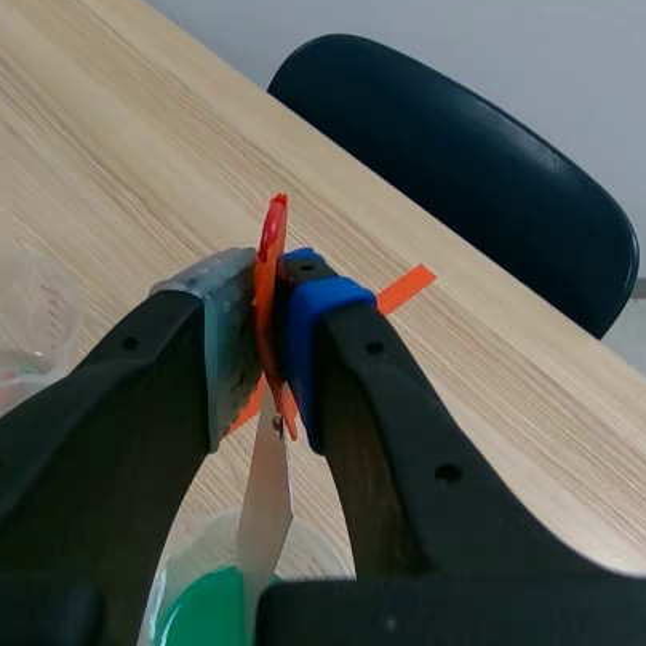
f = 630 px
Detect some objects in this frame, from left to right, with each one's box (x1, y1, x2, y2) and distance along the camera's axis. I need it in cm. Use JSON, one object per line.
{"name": "clear plastic cup", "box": [142, 507, 350, 646], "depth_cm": 35.4}
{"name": "orange strip", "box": [227, 264, 437, 435], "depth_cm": 54.2}
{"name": "black chair", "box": [269, 35, 638, 337], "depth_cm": 60.9}

